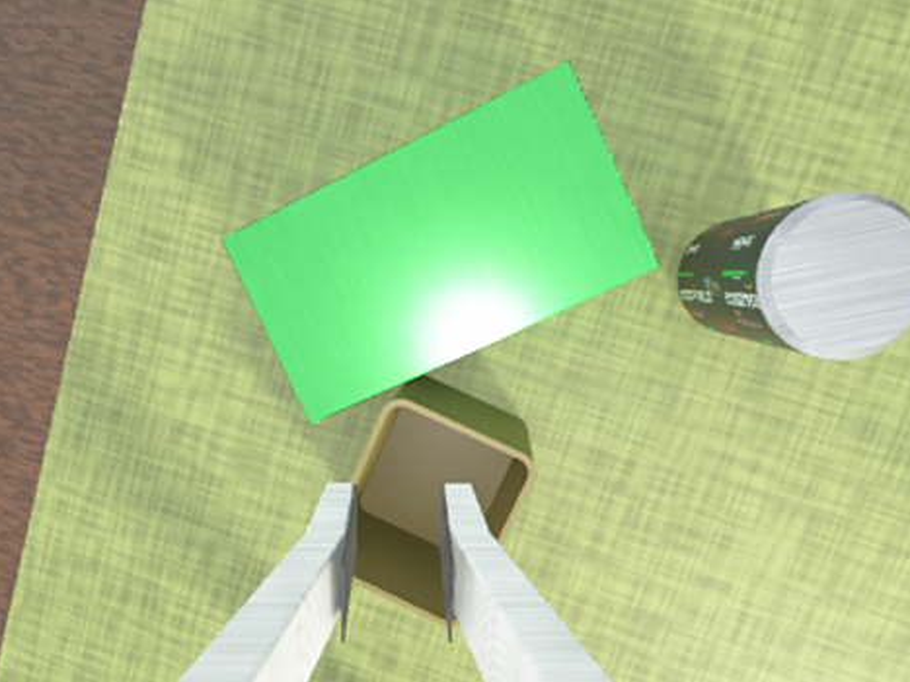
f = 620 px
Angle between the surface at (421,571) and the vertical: 0 degrees
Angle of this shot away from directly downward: 7 degrees
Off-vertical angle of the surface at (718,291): 0 degrees
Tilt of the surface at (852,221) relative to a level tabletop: 0 degrees
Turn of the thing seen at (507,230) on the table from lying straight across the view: 25 degrees
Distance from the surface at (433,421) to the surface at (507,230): 13.5cm
